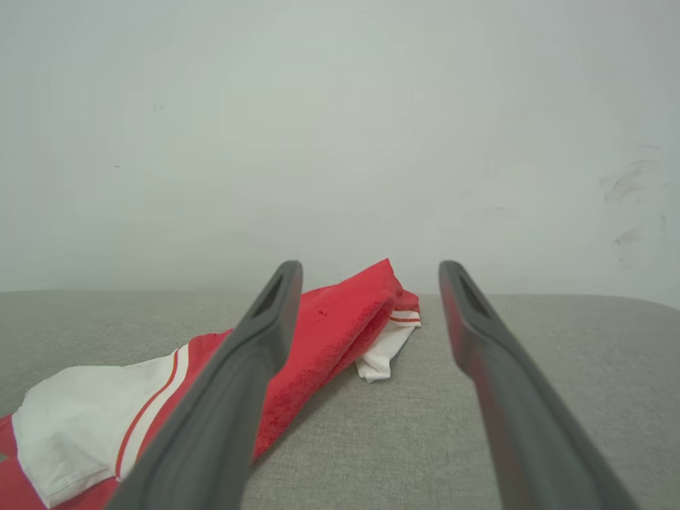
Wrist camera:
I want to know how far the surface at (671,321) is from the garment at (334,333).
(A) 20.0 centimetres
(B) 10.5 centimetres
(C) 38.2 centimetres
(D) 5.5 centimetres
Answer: (C) 38.2 centimetres
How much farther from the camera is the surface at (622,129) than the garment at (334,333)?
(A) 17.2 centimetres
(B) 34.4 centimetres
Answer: (A) 17.2 centimetres
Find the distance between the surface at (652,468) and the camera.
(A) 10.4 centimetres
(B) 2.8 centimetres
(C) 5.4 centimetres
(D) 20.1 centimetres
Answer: (D) 20.1 centimetres
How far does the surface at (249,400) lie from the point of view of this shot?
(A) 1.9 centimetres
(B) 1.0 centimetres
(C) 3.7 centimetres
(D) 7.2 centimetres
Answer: (D) 7.2 centimetres
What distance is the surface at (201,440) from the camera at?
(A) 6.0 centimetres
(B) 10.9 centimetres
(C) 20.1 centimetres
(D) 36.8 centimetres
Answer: (A) 6.0 centimetres
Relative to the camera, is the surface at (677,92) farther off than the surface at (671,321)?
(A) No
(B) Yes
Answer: (B) Yes
